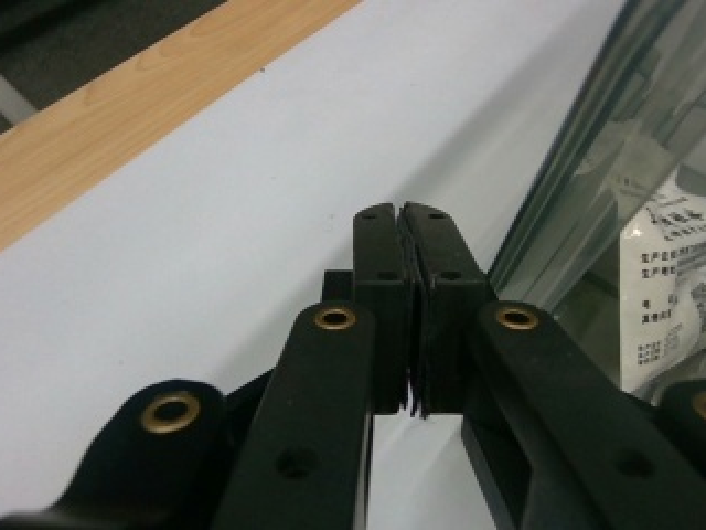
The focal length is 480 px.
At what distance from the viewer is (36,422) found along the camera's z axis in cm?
18.7

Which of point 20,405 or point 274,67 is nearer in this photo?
point 20,405

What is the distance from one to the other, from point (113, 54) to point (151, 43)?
0.344 ft

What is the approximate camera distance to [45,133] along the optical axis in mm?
294

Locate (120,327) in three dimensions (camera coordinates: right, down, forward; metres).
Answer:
(-0.100, 0.027, 0.207)

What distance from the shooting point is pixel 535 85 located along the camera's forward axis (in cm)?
28.1

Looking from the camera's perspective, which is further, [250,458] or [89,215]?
[89,215]

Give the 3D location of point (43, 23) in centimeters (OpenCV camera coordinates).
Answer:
(-89.8, -70.1, 140.5)

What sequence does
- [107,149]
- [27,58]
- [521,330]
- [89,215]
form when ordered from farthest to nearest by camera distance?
[27,58]
[107,149]
[89,215]
[521,330]

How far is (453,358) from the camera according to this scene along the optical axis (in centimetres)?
8.7

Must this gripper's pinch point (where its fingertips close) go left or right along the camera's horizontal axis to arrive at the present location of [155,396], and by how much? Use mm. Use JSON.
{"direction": "left", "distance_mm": 39}

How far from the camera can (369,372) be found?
6.6 centimetres

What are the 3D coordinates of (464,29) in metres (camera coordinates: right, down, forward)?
(0.073, -0.154, 0.310)

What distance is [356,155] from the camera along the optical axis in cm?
25.5

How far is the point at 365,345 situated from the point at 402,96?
23.6cm

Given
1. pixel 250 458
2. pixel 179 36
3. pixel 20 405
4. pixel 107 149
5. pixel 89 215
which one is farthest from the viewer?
pixel 179 36

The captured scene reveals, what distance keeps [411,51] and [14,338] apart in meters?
0.261

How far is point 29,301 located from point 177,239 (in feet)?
0.222

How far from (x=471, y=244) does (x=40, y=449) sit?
0.640 ft

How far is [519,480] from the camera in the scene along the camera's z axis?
0.227 feet

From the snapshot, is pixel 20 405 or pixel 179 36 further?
pixel 179 36

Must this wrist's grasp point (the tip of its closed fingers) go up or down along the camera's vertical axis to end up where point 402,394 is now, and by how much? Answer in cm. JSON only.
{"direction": "down", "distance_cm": 2.2}

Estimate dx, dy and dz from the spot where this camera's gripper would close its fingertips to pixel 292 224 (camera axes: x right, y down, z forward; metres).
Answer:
(-0.042, -0.022, 0.122)

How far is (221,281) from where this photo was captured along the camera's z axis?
0.218 metres

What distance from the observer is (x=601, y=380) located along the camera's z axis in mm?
62

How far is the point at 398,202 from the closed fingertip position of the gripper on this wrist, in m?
0.132

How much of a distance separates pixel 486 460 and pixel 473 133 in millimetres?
217
